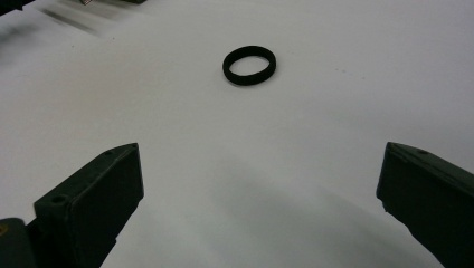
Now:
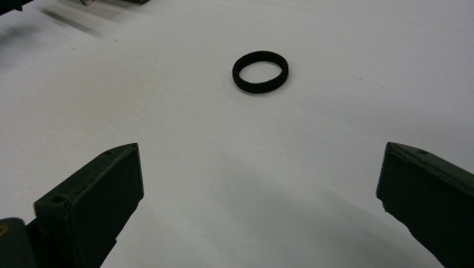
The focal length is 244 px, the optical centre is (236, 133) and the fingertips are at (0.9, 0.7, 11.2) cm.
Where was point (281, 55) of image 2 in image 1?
[269, 49]
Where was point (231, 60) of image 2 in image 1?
[222, 55]
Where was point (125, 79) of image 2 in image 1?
[121, 74]
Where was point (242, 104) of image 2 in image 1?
[231, 96]
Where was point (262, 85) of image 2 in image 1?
[250, 77]
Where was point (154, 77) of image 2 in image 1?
[149, 72]
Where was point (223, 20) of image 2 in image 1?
[215, 18]
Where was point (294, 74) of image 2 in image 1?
[281, 67]
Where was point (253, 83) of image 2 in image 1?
[241, 75]
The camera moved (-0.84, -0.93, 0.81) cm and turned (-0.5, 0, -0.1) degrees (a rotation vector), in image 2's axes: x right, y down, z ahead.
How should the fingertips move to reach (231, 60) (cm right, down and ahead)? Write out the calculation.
Match in image 1: (222, 55)
Lens distortion: small
With the camera's turn undone = (222, 55) rotated by (0.5, 0, 0.1) degrees = (222, 53)
Shift in x = 222 - 231 = -9 px, too small to triangulate
Depth by eye ≈ 21.7 cm
Right of the camera = (x - centre x) × depth / focal length = (231 - 236) × 21.7 / 244 = -0.4 cm
Down from the camera = (y - centre y) × depth / focal length = (60 - 133) × 21.7 / 244 = -6.5 cm
Offset = (right, down, depth) - fingertips = (-0.4, -6.5, 21.7) - (0.9, 0.7, 11.2) = (-1.3, -7.2, 10.5) cm
Between the fingers? no
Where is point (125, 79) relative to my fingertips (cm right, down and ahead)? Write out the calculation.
Match in image 1: (121, 74)
Lens distortion: small
With the camera's turn undone = (121, 74) rotated by (0.5, 0, 0.1) degrees = (121, 72)
Shift in y = 72 - 79 = -7 px, too small to triangulate
Depth by eye ≈ 23.5 cm
Right of the camera = (x - centre x) × depth / focal length = (125 - 236) × 23.5 / 244 = -10.7 cm
Down from the camera = (y - centre y) × depth / focal length = (79 - 133) × 23.5 / 244 = -5.2 cm
Offset = (right, down, depth) - fingertips = (-10.7, -5.2, 23.5) - (0.9, 0.7, 11.2) = (-11.6, -5.9, 12.3) cm
Between the fingers? no
